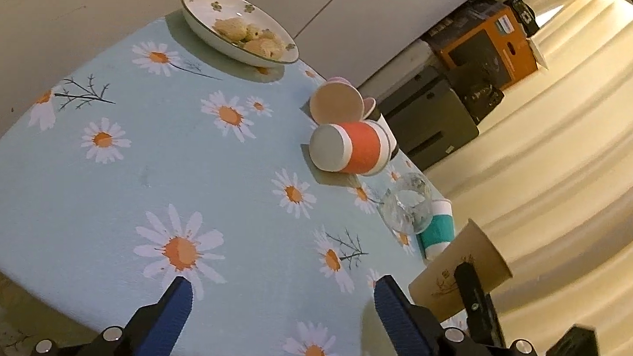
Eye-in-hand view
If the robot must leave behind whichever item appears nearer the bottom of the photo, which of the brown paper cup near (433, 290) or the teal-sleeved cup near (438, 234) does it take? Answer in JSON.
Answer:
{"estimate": "the teal-sleeved cup"}
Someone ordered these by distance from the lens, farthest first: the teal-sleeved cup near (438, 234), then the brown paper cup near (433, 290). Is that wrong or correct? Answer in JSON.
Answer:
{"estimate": "correct"}
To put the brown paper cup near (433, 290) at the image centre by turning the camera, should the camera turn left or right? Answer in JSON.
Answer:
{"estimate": "right"}
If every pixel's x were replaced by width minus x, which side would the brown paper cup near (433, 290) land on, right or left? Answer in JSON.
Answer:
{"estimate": "left"}
